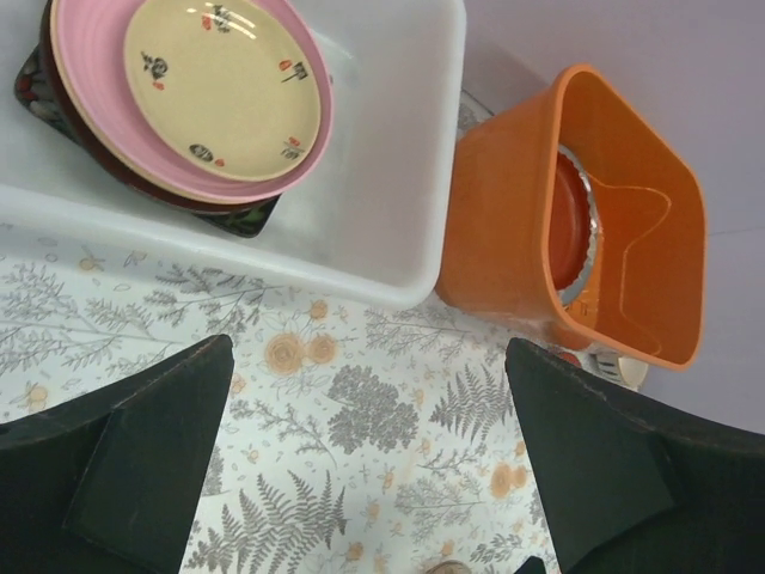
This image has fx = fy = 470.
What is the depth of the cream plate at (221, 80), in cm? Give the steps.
Real size ≈ 14.8 cm
Edge pixels: (132, 90), (317, 90)
Size in the image = 317 - 132 = 185 px
Depth = focal length * real size / size in the image = 470 * 14.8 / 185 = 37.6 cm
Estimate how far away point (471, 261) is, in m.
0.494
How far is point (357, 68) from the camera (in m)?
0.496
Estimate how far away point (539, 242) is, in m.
0.412
